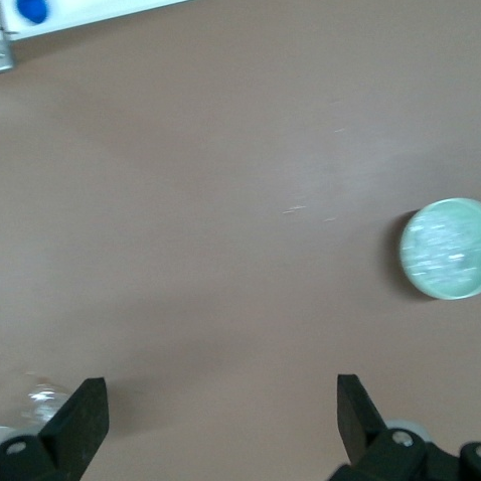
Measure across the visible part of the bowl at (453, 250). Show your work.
Actual size ≈ 13.7 cm
Edges: (453, 198), (453, 299)
Size in pixels = 299 − 198 = 101 px
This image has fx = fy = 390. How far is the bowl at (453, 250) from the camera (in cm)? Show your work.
Depth = focal length × actual size / size in pixels = 390 × 13.7 / 101 = 52.9 cm
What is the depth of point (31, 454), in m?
0.100
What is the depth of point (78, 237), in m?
0.556
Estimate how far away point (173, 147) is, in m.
0.556
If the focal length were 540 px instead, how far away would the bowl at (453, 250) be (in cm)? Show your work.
Depth = focal length × actual size / size in pixels = 540 × 13.7 / 101 = 73.2 cm
